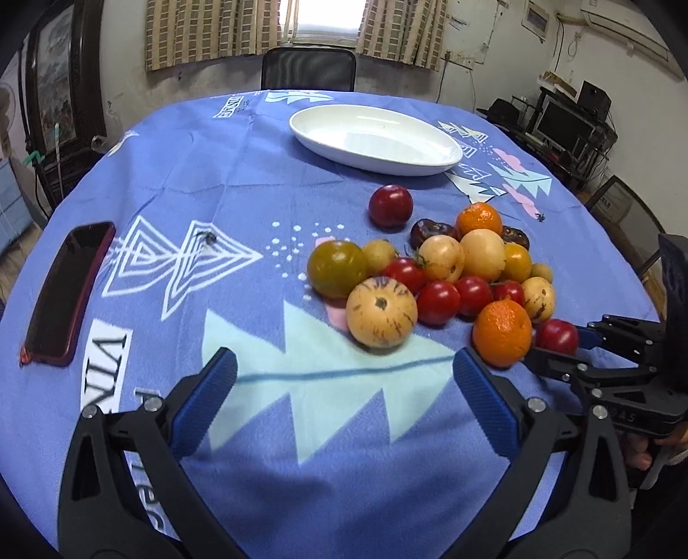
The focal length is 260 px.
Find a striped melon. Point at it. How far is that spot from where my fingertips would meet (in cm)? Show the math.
Where the fingertips would meet: pixel (343, 341), depth ~ 13.1 cm
Striped melon: pixel (382, 312), depth ~ 14.3 cm
Forward = object depth - fingertip depth = 14.3 - 13.1 = 1.2 cm
Right of the fingertips ~ 2.1 cm
Down from the fingertips ~ -1.3 cm
Straight-line distance = sqrt(forward**2 + right**2 + down**2) = sqrt(1.2**2 + 2.1**2 + (-1.3)**2) = 2.7 cm
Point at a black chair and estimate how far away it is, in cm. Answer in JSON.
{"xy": [308, 69], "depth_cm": 92.5}
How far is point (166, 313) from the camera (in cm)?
14.7
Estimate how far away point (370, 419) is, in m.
0.12
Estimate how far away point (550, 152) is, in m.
0.99
